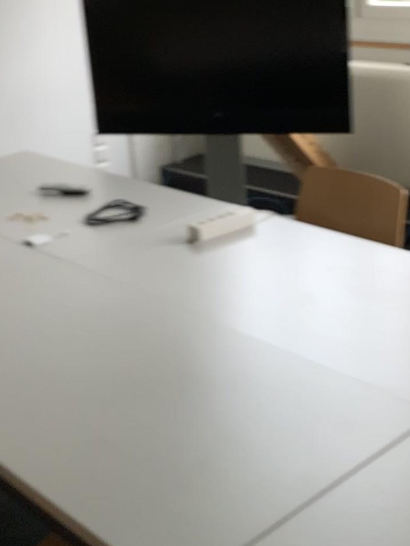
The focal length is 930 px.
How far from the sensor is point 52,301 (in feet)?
7.33

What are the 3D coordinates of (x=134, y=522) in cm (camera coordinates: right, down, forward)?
(-10, 37, 144)

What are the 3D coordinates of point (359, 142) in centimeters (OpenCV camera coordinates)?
(79, -67, 470)

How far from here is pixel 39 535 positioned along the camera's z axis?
7.99 feet

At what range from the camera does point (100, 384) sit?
1.84 meters

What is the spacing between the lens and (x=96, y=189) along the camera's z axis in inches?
122

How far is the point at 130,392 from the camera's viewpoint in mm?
1800

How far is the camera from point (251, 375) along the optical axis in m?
1.83

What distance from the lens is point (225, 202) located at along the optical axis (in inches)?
161

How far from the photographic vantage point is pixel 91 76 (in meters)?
4.50

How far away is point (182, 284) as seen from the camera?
89.6 inches

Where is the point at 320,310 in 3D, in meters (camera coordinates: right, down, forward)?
(0.26, 0.08, 2.08)
